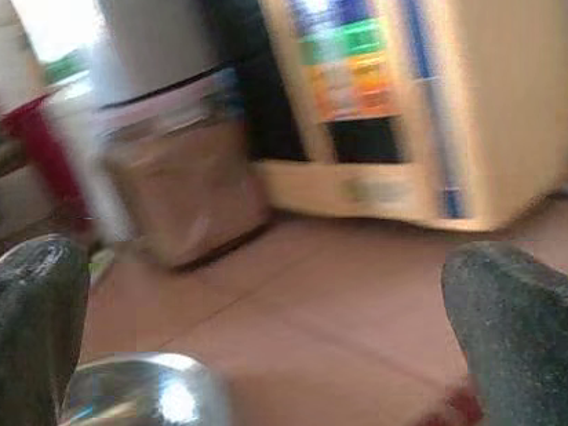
Camera-to-point (559,315) range (centimetres)? Format: JSON -> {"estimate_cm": 7.1}
What's the depth to point (458,214) (centimetres)? Format: JSON -> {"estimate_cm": 34.4}
What depth would a depth sensor at the camera report for point (353,211) (centimetres)? Format: JSON -> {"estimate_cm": 40.5}
What's the depth to point (412,411) (centimetres)? Format: JSON -> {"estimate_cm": 25.0}
